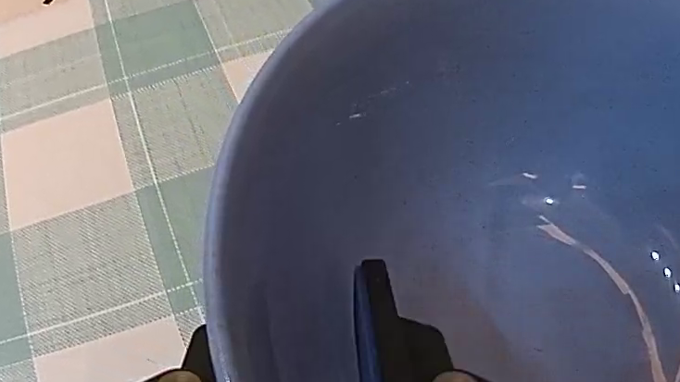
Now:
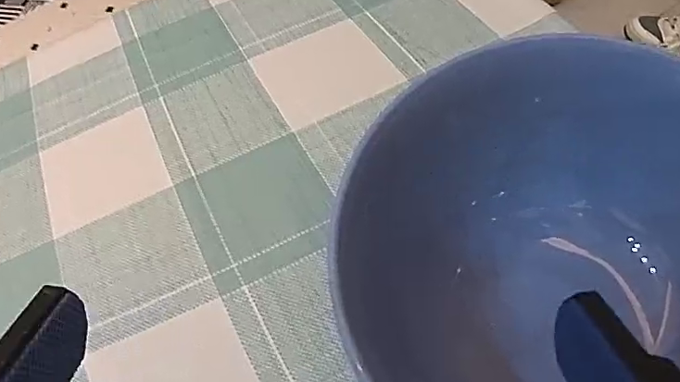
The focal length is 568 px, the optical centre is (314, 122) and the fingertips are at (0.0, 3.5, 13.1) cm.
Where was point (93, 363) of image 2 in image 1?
[42, 367]
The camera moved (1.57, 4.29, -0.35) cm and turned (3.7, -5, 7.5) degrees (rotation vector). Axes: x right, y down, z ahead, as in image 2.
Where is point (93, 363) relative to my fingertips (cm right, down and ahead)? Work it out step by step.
Match in image 1: (42, 367)
Lens distortion: too large to triangulate
Depth by eye: about 30.8 cm
Right of the camera: about -13.7 cm
Down from the camera: about 14.9 cm
Offset = (right, down, depth) - fingertips = (-13.7, 14.9, 30.8) - (0.0, 3.5, 13.1) = (-13.7, 11.4, 17.7) cm
Between the fingers? no
